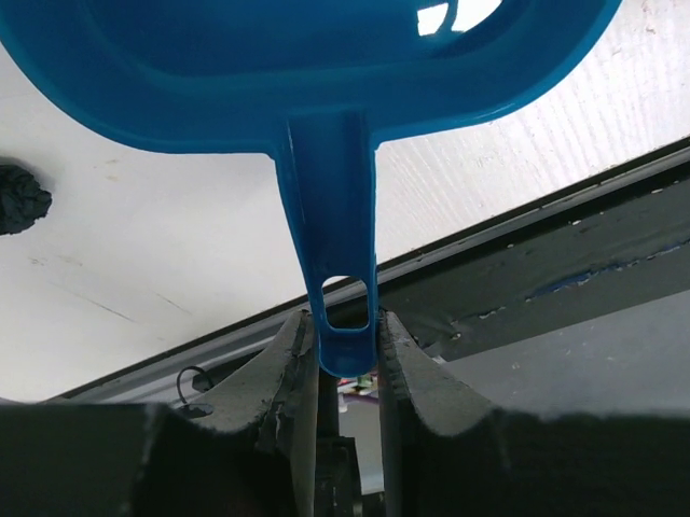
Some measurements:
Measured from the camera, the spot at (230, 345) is 365mm away.
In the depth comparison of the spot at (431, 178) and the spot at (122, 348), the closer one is the spot at (431, 178).
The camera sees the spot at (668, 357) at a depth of 432mm.
